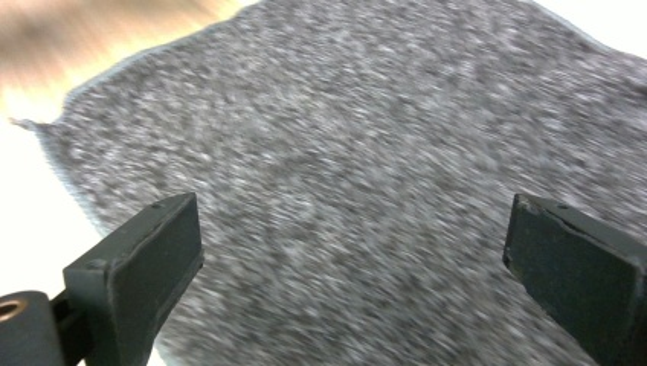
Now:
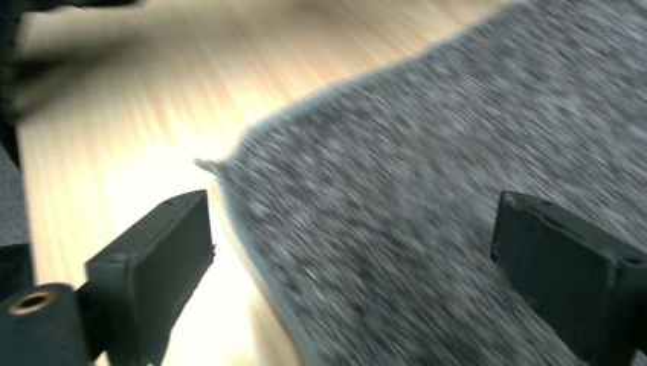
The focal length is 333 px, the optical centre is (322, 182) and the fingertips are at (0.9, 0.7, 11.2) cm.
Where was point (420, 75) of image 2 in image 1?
[226, 33]
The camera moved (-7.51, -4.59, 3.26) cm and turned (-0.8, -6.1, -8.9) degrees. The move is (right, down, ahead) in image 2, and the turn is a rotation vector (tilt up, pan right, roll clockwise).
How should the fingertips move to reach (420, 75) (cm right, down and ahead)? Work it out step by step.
Same point in image 1: (226, 33)
Lens distortion: small
With the camera's turn undone = (226, 33) rotated by (0.8, 6.1, 8.9) degrees = (287, 20)
Shift in x = 287 - 420 = -133 px
Pixels from centre = 287 - 322 = -35 px
Depth = (focal length · move right - pixels from centre · move ahead) / shift = (333 · (-7.51) - (-35) · 3.26) / (-133) = (-2500.83 - (-114.1)) / (-133) = -2386.73 / (-133) = 17.9 cm
Right of the camera = (x - centre x) · depth / focal length = (420 - 322) · 17.9 / 333 = 5.3 cm
Down from the camera = (y - centre y) · depth / focal length = (75 - 182) · 17.9 / 333 = -5.8 cm
From the fingertips = (right, down, depth) - fingertips = (5.3, -5.8, 17.9) - (0.9, 0.7, 11.2) = (4.4, -6.5, 6.7) cm
Between the fingers? no
